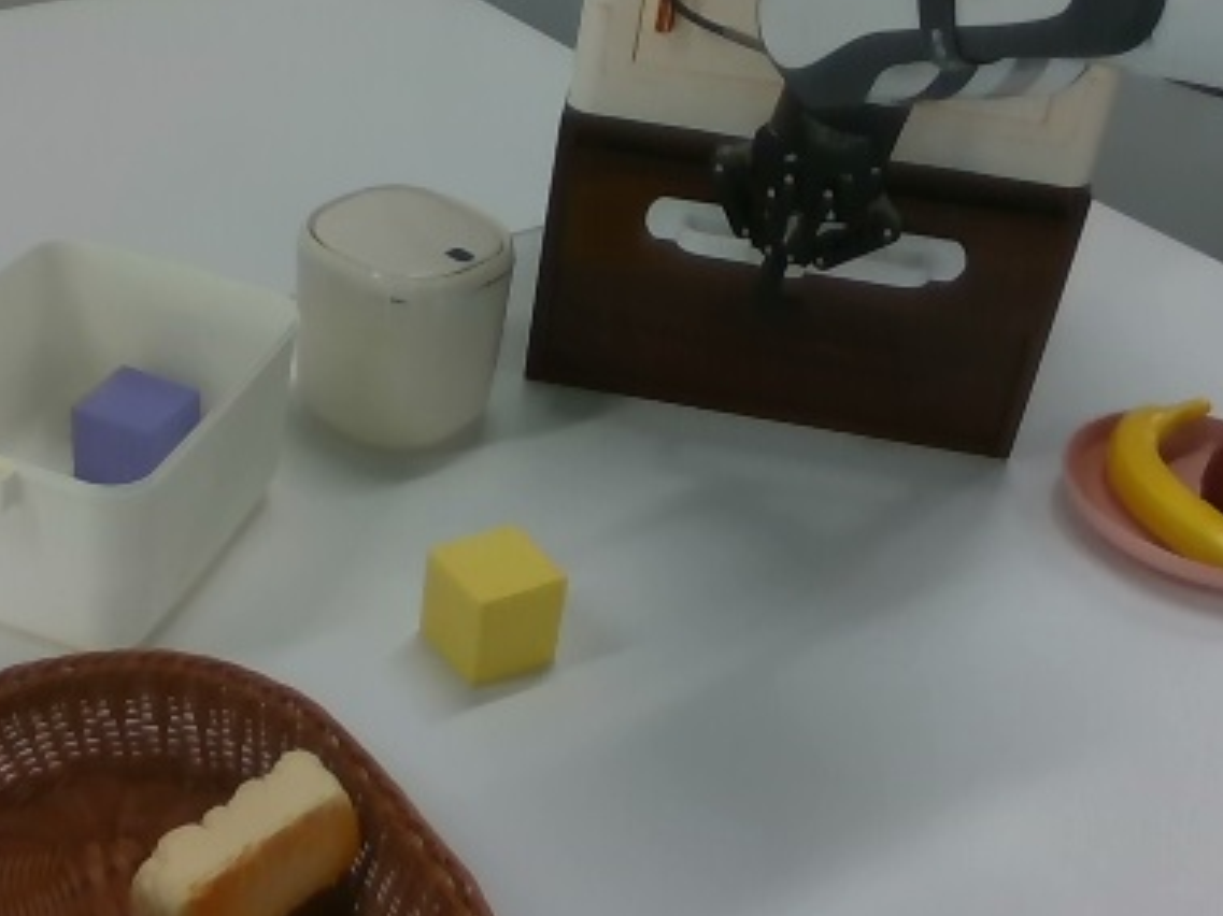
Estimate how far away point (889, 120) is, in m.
1.129
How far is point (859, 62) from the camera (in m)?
0.941
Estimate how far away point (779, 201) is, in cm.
120.1
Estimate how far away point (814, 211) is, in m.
1.196
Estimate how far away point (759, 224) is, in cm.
122.8
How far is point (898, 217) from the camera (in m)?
1.192
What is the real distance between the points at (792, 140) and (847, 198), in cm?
6.1
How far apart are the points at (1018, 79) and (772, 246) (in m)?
0.261
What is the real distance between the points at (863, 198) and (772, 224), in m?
0.059
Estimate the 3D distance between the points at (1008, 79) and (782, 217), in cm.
23.7
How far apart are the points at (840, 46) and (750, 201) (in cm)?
29.7
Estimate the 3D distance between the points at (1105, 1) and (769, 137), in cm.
38.3
